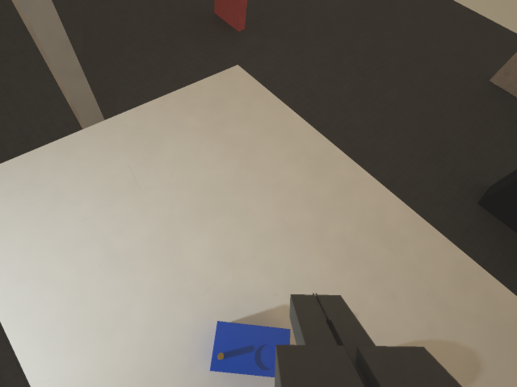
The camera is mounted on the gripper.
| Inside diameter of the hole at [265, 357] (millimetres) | 28 |
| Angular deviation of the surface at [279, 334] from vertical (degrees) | 90 |
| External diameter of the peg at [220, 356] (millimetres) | 7 |
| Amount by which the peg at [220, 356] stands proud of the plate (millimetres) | 20 |
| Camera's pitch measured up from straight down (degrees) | 32 |
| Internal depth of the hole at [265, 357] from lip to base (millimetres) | 4 |
